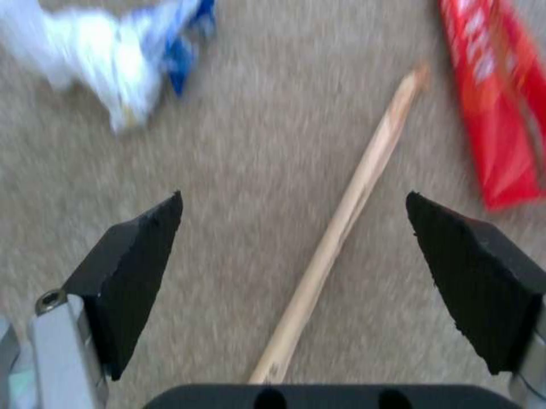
Tell me if the point at column 443, row 41 is farther away than the long red wrapper @ column 495, row 113. -> yep
For the stick @ column 341, row 216 and the point at column 532, row 343, which is farther from the camera? Answer in a sentence. -> Comparing the stick @ column 341, row 216 with the point at column 532, row 343, the object at greater depth is the stick @ column 341, row 216.
Now find how far the point at column 228, row 210 is from the stick @ column 341, row 216. Measure in millimetres. No need to be exact. Answer in a sentence. -> The distance separating the stick @ column 341, row 216 and the point at column 228, row 210 is roughly 80mm.
Work out whether the point at column 228, row 210 or the point at column 233, row 35 is the more distant one. Answer in a sentence. -> As for the point at column 228, row 210 and the point at column 233, row 35, the farther away is the point at column 233, row 35.
